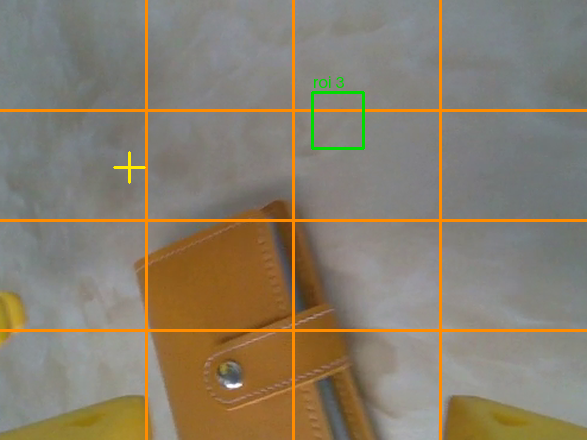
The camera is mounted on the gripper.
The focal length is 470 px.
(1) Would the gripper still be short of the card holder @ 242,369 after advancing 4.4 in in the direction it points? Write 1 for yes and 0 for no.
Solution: 0
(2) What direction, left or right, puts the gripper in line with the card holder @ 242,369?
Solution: left
